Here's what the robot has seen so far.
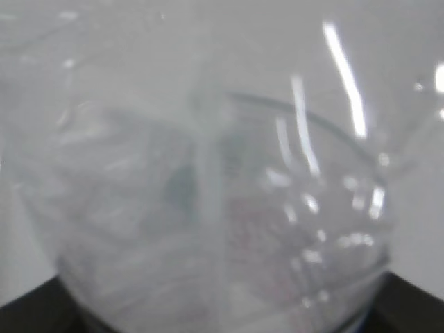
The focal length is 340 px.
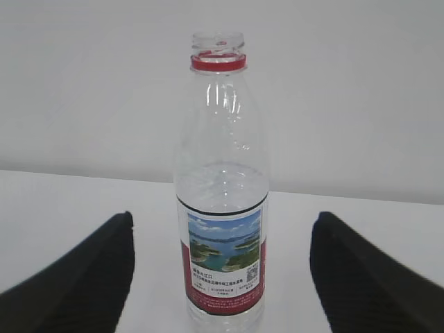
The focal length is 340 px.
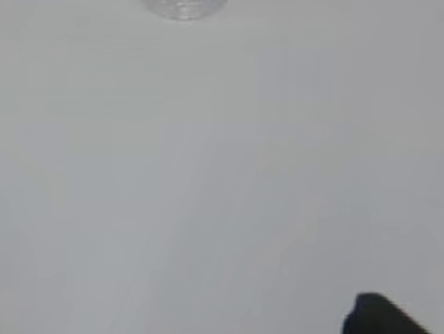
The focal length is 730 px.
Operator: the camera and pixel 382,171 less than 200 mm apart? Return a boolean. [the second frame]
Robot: false
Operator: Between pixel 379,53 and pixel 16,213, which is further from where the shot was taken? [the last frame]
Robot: pixel 379,53
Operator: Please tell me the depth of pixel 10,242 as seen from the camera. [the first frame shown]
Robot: 356 mm
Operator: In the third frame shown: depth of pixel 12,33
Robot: 478 mm
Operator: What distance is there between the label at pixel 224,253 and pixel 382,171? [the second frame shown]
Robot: 300 mm
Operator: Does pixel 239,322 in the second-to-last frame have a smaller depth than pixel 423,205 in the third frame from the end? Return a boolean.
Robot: true
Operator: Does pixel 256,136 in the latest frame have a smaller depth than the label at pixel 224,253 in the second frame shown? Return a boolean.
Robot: false
